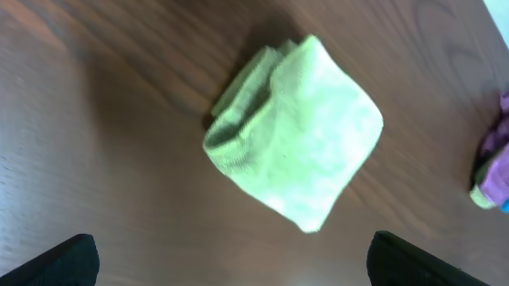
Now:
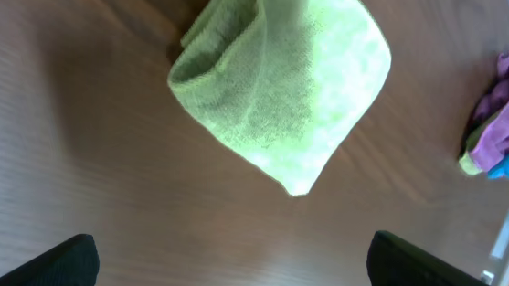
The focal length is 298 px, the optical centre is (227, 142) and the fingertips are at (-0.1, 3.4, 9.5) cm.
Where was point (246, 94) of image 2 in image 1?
[264, 154]
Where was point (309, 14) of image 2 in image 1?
[311, 90]
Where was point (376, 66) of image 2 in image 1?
[369, 125]
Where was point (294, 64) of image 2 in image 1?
[301, 127]
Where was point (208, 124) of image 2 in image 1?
[235, 178]
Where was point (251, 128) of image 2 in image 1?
[268, 179]
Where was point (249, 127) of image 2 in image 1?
[267, 179]
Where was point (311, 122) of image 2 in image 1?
[317, 173]
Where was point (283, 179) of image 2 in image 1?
[296, 219]
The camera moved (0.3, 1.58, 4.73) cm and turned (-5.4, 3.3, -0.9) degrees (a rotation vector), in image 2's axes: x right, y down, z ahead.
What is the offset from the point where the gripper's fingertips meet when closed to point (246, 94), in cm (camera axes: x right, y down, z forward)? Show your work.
In image 1: (264, 154)
Lens distortion: small
Corrected for the turn = (264, 154) rotated by (5.4, -3.3, 0.9) degrees = (247, 126)
Parallax in y = 126 - 94 = 32 px
Pixels from centre = 126 - 142 = -16 px
Depth = (focal length * move down - pixels from centre * move ahead) / parallax = (298 * 1.58 - (-16) * 4.73) / 32 = (470.84 - (-75.68)) / 32 = 546.52 / 32 = 17.1 cm
Right of the camera = (x - centre x) * depth / focal length = (246 - 227) * 17.1 / 298 = 1.1 cm
Down from the camera = (y - centre y) * depth / focal length = (94 - 142) * 17.1 / 298 = -2.8 cm
Offset = (right, down, depth) - fingertips = (1.1, -2.8, 17.1) - (-0.1, 3.4, 9.5) = (1.2, -6.2, 7.6) cm
Between the fingers? no
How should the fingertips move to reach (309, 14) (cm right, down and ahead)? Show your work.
In image 1: (311, 90)
Lens distortion: small
Corrected for the turn = (311, 90) rotated by (5.4, -3.3, 0.9) degrees = (295, 63)
Parallax in y = 63 - 14 = 49 px
Pixels from centre = 63 - 142 = -79 px
Depth = (focal length * move down - pixels from centre * move ahead) / parallax = (298 * 1.58 - (-79) * 4.73) / 49 = (470.84 - (-373.67)) / 49 = 844.51 / 49 = 17.2 cm
Right of the camera = (x - centre x) * depth / focal length = (309 - 227) * 17.2 / 298 = 4.7 cm
Down from the camera = (y - centre y) * depth / focal length = (14 - 142) * 17.2 / 298 = -7.4 cm
Offset = (right, down, depth) - fingertips = (4.7, -7.4, 17.2) - (-0.1, 3.4, 9.5) = (4.8, -10.8, 7.7) cm
Between the fingers? no
